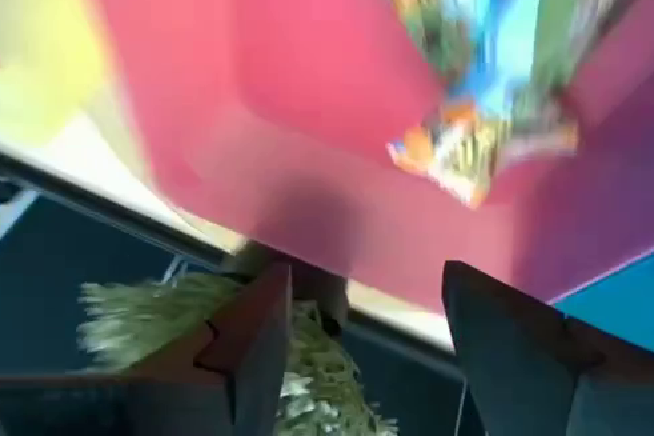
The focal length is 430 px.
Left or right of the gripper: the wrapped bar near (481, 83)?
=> The answer is right.
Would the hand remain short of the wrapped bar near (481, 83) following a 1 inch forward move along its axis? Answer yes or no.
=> Yes
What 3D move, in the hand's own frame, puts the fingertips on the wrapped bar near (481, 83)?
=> Move 1.6 inches to the right, 1.7 inches up and 1.8 inches forward.
